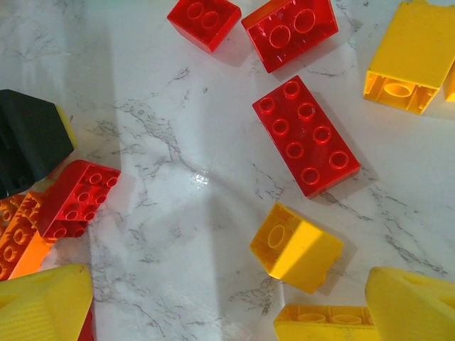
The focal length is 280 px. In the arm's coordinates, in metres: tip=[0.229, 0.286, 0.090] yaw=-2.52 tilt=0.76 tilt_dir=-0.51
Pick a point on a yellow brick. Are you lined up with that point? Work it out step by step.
Yellow brick: at (296, 252)
Spot straight below the gripper: (265, 268)
Gap right in the image ≈ 0.014 m
Gap up in the image ≈ 0.008 m
Image right, in the arm's axes = (cos(yaw), sin(yaw)) = (cos(-2.52), sin(-2.52)) = (-0.813, -0.582)
Image up, in the arm's axes = (-sin(yaw), cos(yaw)) = (0.582, -0.813)
Move = gap right × image right + gap up × image up = 0.014 × (-0.813, -0.582) + 0.008 × (0.582, -0.813) = (-0.007, -0.015) m
Target = tip + move = (0.229, 0.286) + (-0.007, -0.015) = (0.222, 0.271) m
Distance to move = √((-0.007)² + (-0.015)²) = 0.017 m
Lined up (within 0.02 m)? 0.017 < 0.02, so yes
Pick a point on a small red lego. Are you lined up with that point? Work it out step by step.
Small red lego: at (204, 21)
Spot straight below the gripper: (265, 268)
Gap right in the image ≈ -0.038 m
Gap up in the image ≈ 0.159 m
Image right, in the arm's axes = (cos(yaw), sin(yaw)) = (cos(-2.52), sin(-2.52)) = (-0.813, -0.582)
Image up, in the arm's axes = (-sin(yaw), cos(yaw)) = (0.582, -0.813)
Move = gap right × image right + gap up × image up = -0.038 × (-0.813, -0.582) + 0.159 × (0.582, -0.813) = (0.123, -0.107) m
Target = tip + move = (0.229, 0.286) + (0.123, -0.107) = (0.352, 0.179) m
Distance to move = √(0.123² + (-0.107)²) = 0.163 m
Lined up (within 0.02 m)? 0.163 ≥ 0.02, so no
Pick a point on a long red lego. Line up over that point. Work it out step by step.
Long red lego: at (72, 202)
Spot straight below the gripper: (265, 268)
Gap right in the image ≈ -0.139 m
Gap up in the image ≈ 0.039 m
Image right, in the arm's axes = (cos(yaw), sin(yaw)) = (cos(-2.52), sin(-2.52)) = (-0.813, -0.582)
Image up, in the arm's axes = (-sin(yaw), cos(yaw)) = (0.582, -0.813)
Move = gap right × image right + gap up × image up = -0.139 × (-0.813, -0.582) + 0.039 × (0.582, -0.813) = (0.136, 0.049) m
Target = tip + move = (0.229, 0.286) + (0.136, 0.049) = (0.365, 0.335) m
Distance to move = √(0.136² + 0.049²) = 0.145 m
Lined up already (within 0.02 m)? 0.145 ≥ 0.02, so no
